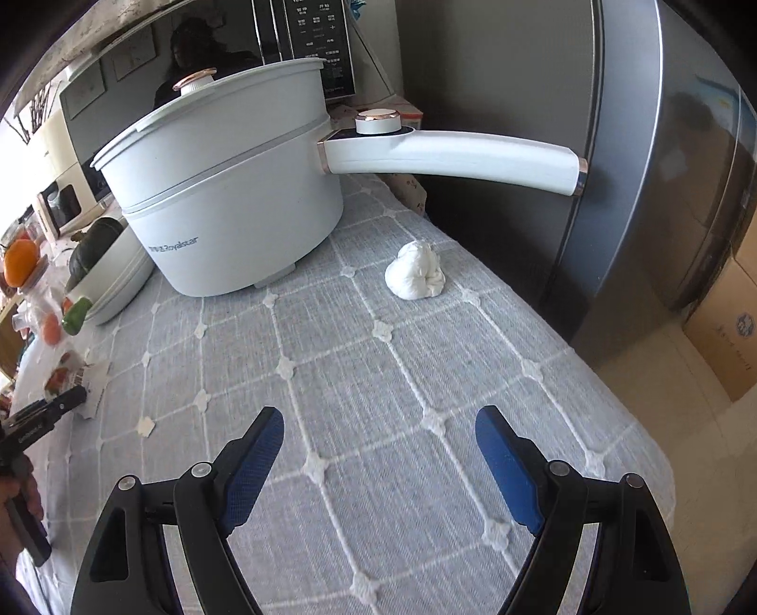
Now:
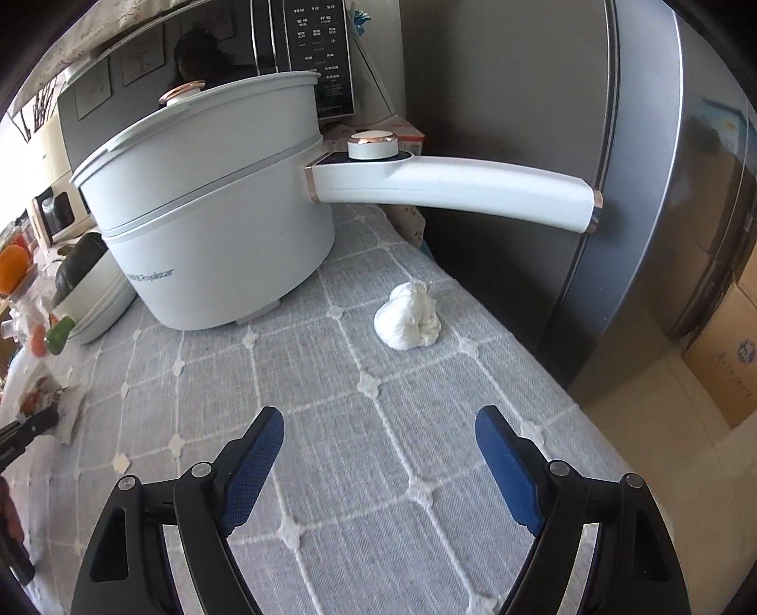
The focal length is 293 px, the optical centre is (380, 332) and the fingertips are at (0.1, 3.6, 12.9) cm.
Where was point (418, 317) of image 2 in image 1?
[425, 269]
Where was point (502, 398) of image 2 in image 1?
[503, 340]
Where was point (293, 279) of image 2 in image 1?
[307, 245]
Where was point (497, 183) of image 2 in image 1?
[491, 153]
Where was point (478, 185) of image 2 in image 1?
[474, 155]
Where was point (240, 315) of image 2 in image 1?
[258, 279]
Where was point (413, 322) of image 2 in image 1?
[420, 273]
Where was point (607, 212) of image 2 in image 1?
[596, 179]
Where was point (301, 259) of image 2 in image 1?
[314, 225]
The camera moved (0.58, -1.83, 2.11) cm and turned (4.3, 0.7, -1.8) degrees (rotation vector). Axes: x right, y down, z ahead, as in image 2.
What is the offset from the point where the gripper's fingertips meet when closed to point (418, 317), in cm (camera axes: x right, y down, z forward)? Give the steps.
Same point in image 1: (425, 269)
Lens distortion: small
Corrected for the turn = (425, 269) rotated by (-4.3, -0.7, 1.8) degrees = (422, 293)
Parallax in y = 293 - 317 = -24 px
Pixels from centre = 293 - 332 = -39 px
Depth = (focal length × move down - pixels from centre × move ahead) / parallax = (293 × (-1.83) - (-39) × 2.11) / (-24) = (-536.19 - (-82.29)) / (-24) = -453.9 / (-24) = 18.9 cm
Right of the camera = (x - centre x) × depth / focal length = (418 - 380) × 18.9 / 293 = 2.5 cm
Down from the camera = (y - centre y) × depth / focal length = (317 - 332) × 18.9 / 293 = -1.0 cm
From the fingertips = (right, down, depth) - fingertips = (2.5, -1.0, 18.9) - (0.1, 3.6, 12.9) = (2.4, -4.6, 6.0) cm
Would the fingertips close on that exact spot? no
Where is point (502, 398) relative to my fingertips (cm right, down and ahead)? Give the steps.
Same point in image 1: (503, 340)
Lens distortion: too large to triangulate
Depth ≈ 16.1 cm
Right of the camera ≈ 7.3 cm
Down from the camera ≈ 3.9 cm
From the fingertips = (right, down, depth) - fingertips = (7.3, 3.9, 16.1) - (0.1, 3.6, 12.9) = (7.2, 0.3, 3.2) cm
Would the fingertips close on that exact spot? no
